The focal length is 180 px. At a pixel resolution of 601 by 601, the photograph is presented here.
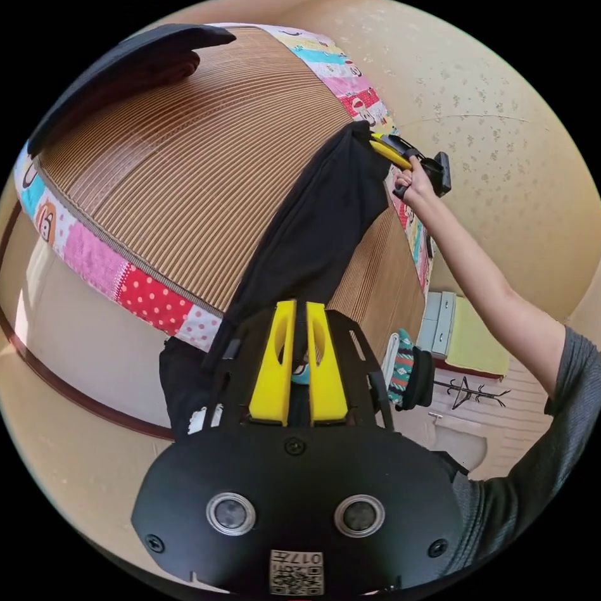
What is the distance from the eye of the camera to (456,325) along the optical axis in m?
1.762

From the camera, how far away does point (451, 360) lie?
1615 millimetres

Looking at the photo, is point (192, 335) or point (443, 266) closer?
point (192, 335)

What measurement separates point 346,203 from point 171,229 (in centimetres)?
40.8

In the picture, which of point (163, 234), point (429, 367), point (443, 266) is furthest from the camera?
point (443, 266)

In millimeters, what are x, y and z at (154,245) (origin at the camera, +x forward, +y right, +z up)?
(199, -208, 80)

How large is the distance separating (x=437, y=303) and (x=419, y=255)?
1.380m

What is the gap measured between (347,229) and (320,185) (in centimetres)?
13.2

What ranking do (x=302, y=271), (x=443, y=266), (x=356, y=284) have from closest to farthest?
(x=302, y=271) → (x=356, y=284) → (x=443, y=266)

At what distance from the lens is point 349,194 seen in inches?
17.12

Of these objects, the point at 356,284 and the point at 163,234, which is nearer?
the point at 163,234

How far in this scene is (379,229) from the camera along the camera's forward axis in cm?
64.6

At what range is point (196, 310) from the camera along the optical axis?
251mm

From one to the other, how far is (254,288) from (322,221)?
21.9 cm

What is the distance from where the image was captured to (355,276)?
0.541 meters

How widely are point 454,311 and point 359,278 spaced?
2.243m

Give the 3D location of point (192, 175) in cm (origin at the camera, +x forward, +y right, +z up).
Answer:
(21.7, -17.5, 20.3)

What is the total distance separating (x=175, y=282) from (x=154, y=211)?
11.3 cm

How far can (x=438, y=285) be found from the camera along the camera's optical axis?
2008 mm

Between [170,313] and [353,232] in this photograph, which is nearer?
[170,313]

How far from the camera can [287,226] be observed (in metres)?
0.333

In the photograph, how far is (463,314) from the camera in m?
1.761

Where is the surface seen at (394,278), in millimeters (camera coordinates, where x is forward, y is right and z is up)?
(764, 437, 106)
